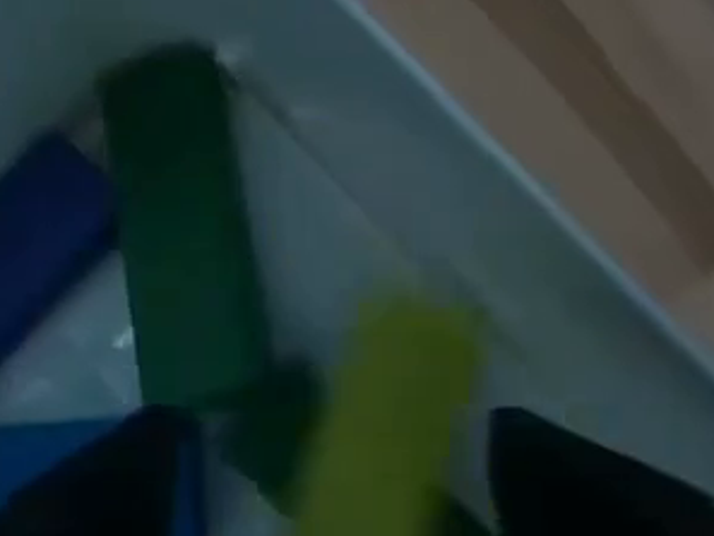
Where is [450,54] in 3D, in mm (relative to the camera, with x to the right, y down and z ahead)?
(21, -49, 185)

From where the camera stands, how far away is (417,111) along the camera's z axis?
11.0 cm

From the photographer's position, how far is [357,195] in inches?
7.00

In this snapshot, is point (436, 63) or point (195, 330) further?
point (436, 63)

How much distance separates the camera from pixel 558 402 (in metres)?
0.174

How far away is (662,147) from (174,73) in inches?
4.27

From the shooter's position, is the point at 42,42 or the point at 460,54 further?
the point at 460,54

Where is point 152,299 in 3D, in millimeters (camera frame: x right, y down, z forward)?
(-41, 6, 154)

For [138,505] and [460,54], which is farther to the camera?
[460,54]

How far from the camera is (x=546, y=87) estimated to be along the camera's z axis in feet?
0.605

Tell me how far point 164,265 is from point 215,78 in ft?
0.133

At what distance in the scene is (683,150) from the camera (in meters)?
0.184

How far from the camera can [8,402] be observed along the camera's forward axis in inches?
6.79

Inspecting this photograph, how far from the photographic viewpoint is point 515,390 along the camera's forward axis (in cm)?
17.5

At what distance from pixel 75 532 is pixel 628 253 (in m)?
0.145

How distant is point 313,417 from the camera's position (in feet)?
0.515

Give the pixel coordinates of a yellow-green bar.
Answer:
(359, 496)

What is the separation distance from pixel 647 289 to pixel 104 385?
0.404 feet
